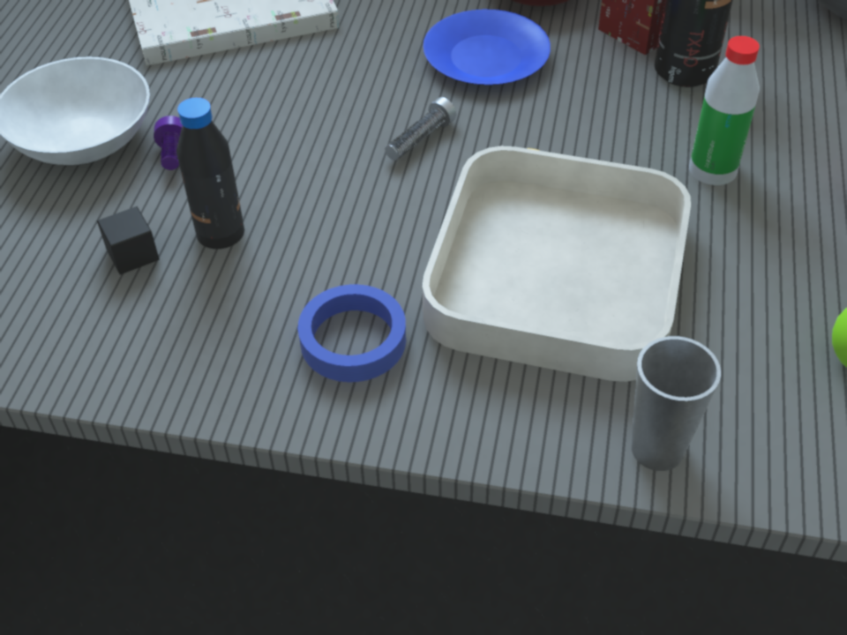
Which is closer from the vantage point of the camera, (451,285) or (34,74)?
(451,285)

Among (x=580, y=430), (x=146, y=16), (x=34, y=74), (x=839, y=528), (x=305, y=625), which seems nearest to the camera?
(x=839, y=528)

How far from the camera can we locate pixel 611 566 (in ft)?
5.860

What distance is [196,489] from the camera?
6.214 feet

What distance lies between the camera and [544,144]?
122.2cm

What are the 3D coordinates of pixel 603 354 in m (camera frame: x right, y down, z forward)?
(0.161, 0.033, 0.976)

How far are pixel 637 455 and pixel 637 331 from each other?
14.6cm

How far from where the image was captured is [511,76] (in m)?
1.284

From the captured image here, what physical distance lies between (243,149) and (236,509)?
0.834 metres

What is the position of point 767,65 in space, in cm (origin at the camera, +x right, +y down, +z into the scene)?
(41.3, -30.3, 131.2)

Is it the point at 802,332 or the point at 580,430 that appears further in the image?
the point at 802,332

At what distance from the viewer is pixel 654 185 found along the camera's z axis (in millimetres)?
1130

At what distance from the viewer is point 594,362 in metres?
0.988

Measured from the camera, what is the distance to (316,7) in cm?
136.2

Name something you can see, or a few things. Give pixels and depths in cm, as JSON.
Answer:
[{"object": "bottle", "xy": [726, 115], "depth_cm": 110.4}, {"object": "cup", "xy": [665, 414], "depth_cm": 86.4}]

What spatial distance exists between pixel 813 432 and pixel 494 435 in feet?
0.919

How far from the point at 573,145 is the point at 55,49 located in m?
0.653

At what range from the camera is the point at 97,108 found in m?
1.264
